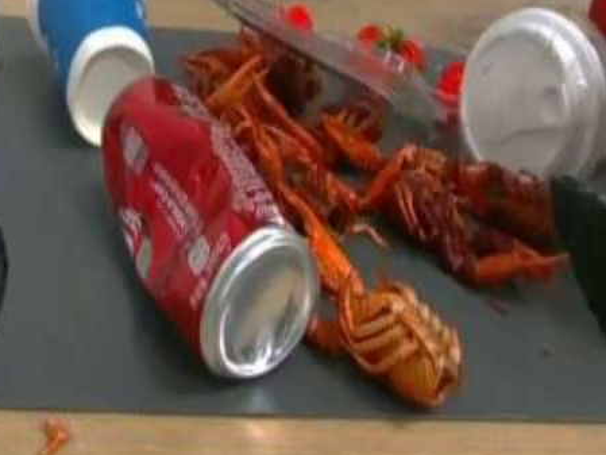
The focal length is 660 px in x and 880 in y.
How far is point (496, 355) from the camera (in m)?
0.300
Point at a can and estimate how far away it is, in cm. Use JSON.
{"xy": [217, 255], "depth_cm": 25.7}
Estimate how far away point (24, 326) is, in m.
0.295
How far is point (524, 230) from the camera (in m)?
0.368
